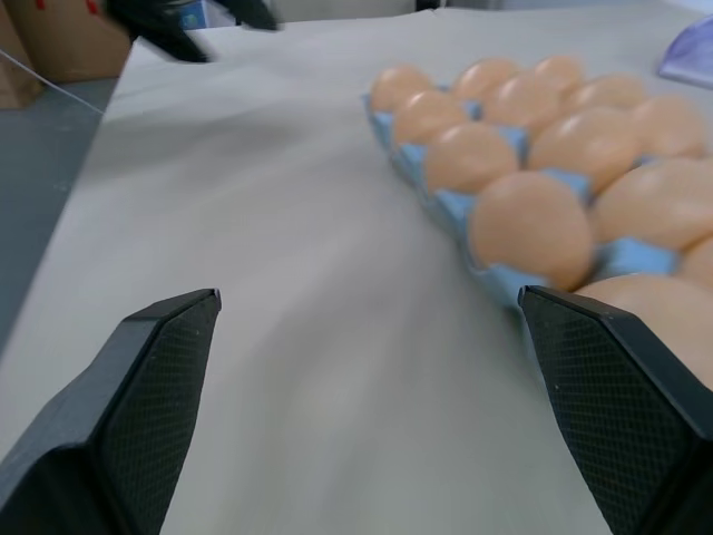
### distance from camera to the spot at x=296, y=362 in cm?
Around 15.9cm.

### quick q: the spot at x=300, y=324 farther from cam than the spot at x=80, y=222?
no

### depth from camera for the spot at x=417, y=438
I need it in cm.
Somewhere near 13.7cm.

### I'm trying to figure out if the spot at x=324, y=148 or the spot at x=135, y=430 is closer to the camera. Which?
It looks like the spot at x=135, y=430 is nearer.

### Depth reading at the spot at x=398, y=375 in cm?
About 15.5cm.

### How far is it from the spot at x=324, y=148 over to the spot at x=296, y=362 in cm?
About 17.2cm, straight-line.

